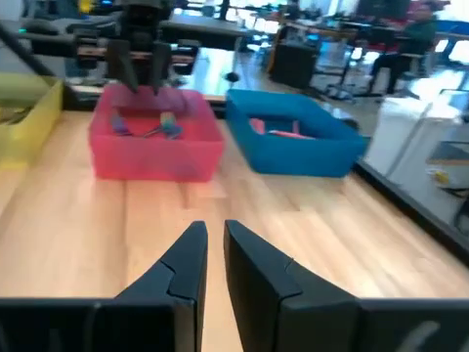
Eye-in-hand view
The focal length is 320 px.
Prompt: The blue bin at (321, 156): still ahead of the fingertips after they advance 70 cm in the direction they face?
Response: no

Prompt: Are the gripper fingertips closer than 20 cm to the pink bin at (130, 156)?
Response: no

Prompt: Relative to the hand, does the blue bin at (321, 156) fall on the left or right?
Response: right

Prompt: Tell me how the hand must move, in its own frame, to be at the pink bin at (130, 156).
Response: left by 8.8 cm, then down by 6.6 cm, then forward by 30.6 cm

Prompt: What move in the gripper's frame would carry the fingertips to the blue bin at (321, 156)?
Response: right by 19.8 cm, then down by 8.8 cm, then forward by 37.8 cm

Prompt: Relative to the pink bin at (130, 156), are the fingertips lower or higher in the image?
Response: lower

